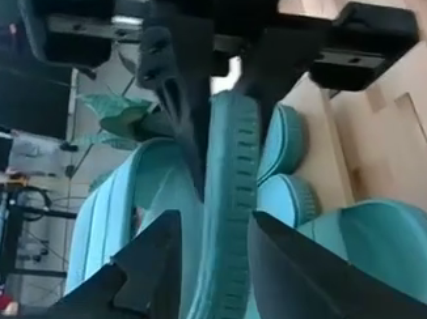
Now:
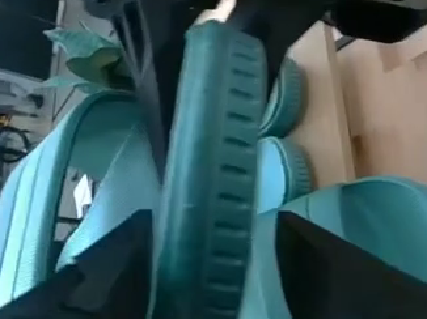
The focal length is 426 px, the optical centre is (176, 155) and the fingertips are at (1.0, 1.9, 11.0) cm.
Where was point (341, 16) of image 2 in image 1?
[317, 76]
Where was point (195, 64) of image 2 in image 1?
[218, 119]
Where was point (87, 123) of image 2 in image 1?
[144, 162]
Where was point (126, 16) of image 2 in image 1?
[166, 87]
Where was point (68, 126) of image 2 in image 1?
[133, 163]
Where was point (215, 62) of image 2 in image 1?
[229, 117]
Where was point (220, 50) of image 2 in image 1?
[232, 108]
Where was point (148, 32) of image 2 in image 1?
[185, 98]
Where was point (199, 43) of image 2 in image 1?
[219, 105]
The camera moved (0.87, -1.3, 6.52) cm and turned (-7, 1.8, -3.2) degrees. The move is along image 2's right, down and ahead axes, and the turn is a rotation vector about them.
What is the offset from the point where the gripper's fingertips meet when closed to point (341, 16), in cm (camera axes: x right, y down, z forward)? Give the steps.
Match in image 1: (317, 76)
Lens distortion: small
With the camera's turn undone = (317, 76) rotated by (7, -1.8, 3.2) degrees = (312, 30)
Parallax in x = 312 - 341 = -29 px
Pixels from centre = 312 - 176 = 136 px
Depth = (focal length * move right - pixels from centre * move ahead) / parallax = (426 * 0.87 - 136 * 6.52) / (-29) = (370.62 - 886.72) / (-29) = -516.1 / (-29) = 17.8 cm
Right of the camera = (x - centre x) * depth / focal length = (341 - 176) * 17.8 / 426 = 6.9 cm
Down from the camera = (y - centre y) * depth / focal length = (16 - 155) * 17.8 / 426 = -5.8 cm
From the fingertips = (right, down, depth) - fingertips = (6.9, -5.8, 17.8) - (1.0, 1.9, 11.0) = (5.9, -7.7, 6.8) cm
If I closed now, would that point be between the fingertips? no
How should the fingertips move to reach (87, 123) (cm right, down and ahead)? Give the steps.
Match in image 1: (144, 162)
Lens distortion: small
With the camera's turn undone = (144, 162) rotated by (7, -1.8, 3.2) degrees = (131, 108)
Parallax in x = 131 - 87 = 44 px
Pixels from centre = 131 - 176 = -45 px
Depth = (focal length * move right - pixels from centre * move ahead) / parallax = (426 * 0.87 - (-45) * 6.52) / 44 = (370.62 - (-293.4)) / 44 = 664.02 / 44 = 15.1 cm
Right of the camera = (x - centre x) * depth / focal length = (87 - 176) * 15.1 / 426 = -3.2 cm
Down from the camera = (y - centre y) * depth / focal length = (123 - 155) * 15.1 / 426 = -1.1 cm
From the fingertips = (right, down, depth) - fingertips = (-3.2, -1.1, 15.1) - (1.0, 1.9, 11.0) = (-4.2, -3.0, 4.1) cm
If I closed now, would that point be between the fingertips? no
